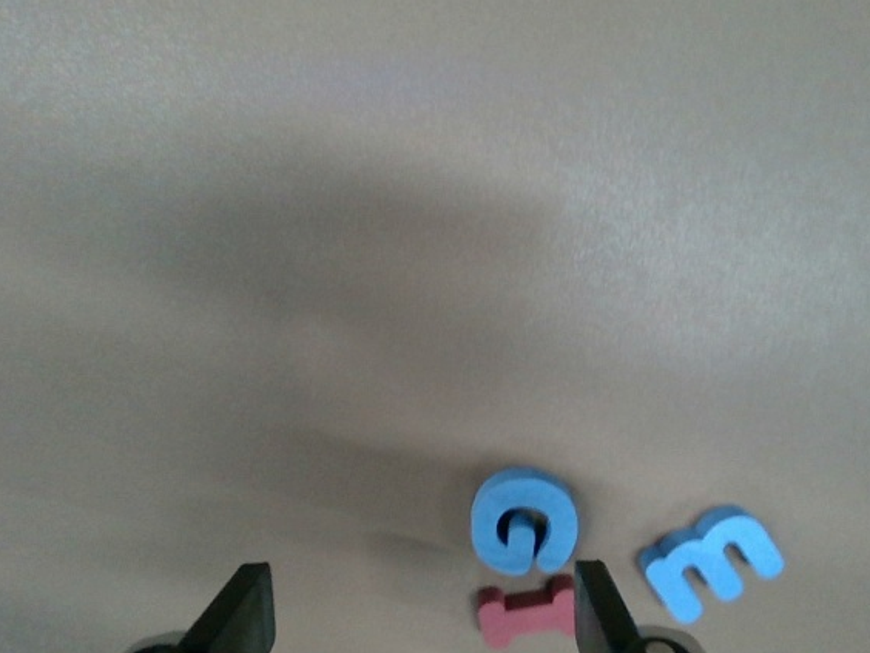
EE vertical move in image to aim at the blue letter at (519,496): Up.
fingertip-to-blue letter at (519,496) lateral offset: Right by 2.7 cm.
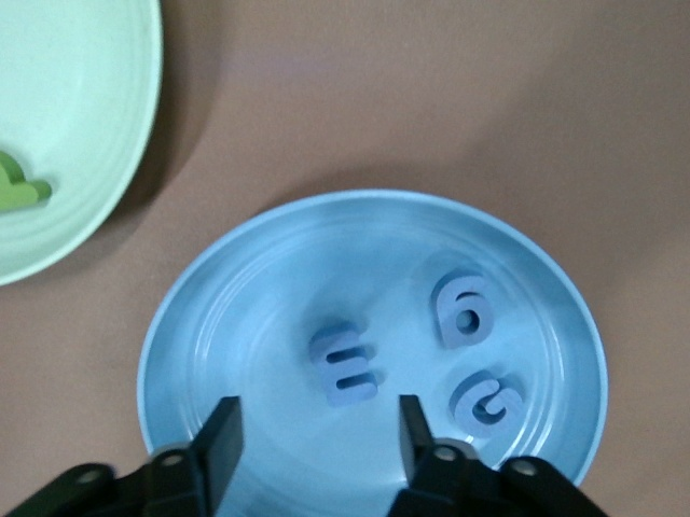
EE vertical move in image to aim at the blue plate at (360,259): Up.
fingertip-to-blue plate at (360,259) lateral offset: Right by 1.7 cm.
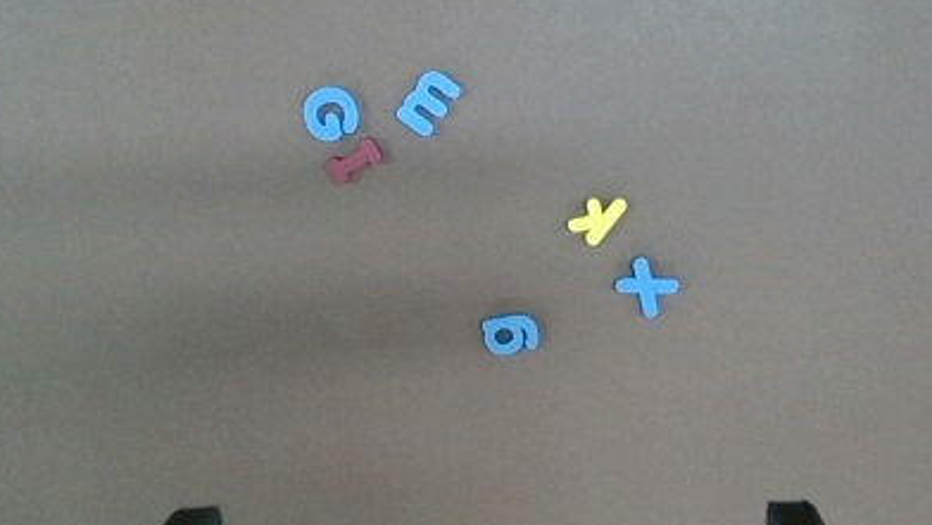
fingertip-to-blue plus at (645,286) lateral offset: Right by 6.7 cm.
